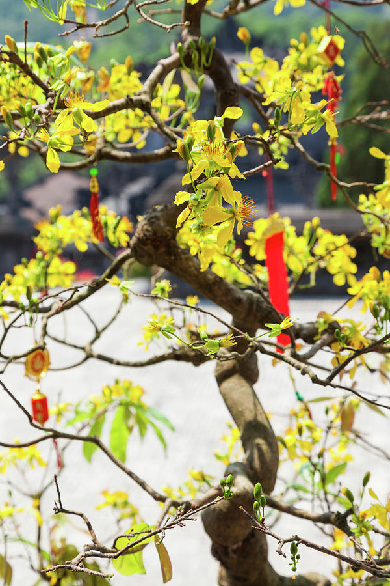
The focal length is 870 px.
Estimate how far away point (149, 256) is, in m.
0.81
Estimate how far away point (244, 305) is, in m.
0.82
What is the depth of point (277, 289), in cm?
80.9
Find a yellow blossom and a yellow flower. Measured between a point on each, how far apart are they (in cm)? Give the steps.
Yellow blossom: at (80, 107), depth ≈ 62.1 cm
Yellow flower: at (58, 141), depth ≈ 60.7 cm
Offset across the image ≈ 3.1 cm
Depth offset = 62.1 - 60.7 = 1.4 cm
Distance = √(offset across the image² + depth offset²) = √(3.1² + 1.4²) = 3.4 cm
